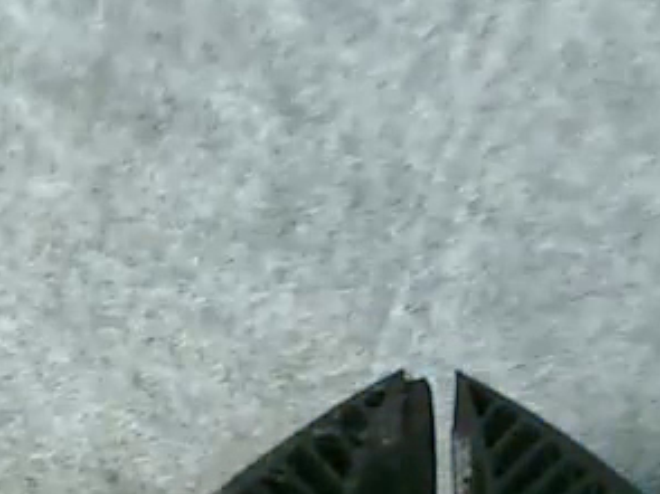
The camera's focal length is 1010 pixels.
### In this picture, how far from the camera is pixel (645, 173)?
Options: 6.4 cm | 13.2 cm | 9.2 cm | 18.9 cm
18.9 cm

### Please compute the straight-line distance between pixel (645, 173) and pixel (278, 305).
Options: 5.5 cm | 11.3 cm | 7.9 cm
7.9 cm

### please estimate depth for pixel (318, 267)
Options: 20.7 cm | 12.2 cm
20.7 cm

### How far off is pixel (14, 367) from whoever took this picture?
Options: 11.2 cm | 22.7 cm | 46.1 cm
22.7 cm

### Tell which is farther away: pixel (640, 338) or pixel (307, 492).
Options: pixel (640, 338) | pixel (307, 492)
pixel (640, 338)

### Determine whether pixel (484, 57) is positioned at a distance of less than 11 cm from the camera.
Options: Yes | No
No

